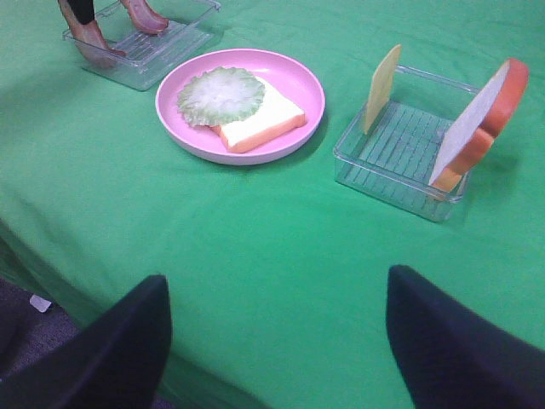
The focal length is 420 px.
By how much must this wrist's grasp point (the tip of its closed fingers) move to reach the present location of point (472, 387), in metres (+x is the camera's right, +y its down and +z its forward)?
(0.035, 0.004, -0.045)

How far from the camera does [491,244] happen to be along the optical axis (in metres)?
0.423

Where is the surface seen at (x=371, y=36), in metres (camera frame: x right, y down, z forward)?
(0.156, -0.241, 0.676)

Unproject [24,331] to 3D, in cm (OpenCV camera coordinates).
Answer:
(-63.5, 36.4, 110.0)

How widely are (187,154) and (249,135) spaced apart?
76 mm

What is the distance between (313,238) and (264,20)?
42.8 centimetres

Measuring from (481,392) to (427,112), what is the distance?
0.530 meters

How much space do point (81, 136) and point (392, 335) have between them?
482 millimetres

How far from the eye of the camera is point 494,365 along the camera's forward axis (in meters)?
0.071

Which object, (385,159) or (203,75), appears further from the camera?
(203,75)

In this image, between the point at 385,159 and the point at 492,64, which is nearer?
the point at 385,159

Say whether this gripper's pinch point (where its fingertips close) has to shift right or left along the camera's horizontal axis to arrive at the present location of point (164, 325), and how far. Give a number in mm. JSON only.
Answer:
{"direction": "left", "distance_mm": 28}

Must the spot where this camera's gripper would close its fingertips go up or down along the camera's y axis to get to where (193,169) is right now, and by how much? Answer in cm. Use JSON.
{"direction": "up", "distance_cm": 5.3}

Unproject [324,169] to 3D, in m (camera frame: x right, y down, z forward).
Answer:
(0.058, -0.021, 0.483)

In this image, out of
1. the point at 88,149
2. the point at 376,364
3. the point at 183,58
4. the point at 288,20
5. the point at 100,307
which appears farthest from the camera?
the point at 288,20

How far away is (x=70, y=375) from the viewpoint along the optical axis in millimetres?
71

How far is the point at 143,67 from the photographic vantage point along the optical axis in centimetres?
58.6

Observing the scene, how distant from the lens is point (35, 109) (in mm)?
539

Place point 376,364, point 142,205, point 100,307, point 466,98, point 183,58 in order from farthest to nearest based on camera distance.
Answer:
1. point 183,58
2. point 466,98
3. point 142,205
4. point 100,307
5. point 376,364

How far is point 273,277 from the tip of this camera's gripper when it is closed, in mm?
277

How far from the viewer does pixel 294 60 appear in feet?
1.874

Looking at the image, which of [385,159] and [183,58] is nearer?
[385,159]

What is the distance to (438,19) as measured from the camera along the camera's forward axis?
71.6cm

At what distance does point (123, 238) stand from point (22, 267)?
156 mm

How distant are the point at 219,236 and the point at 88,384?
13.88 inches

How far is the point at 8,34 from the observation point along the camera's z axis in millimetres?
649

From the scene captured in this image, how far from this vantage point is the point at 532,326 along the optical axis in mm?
369
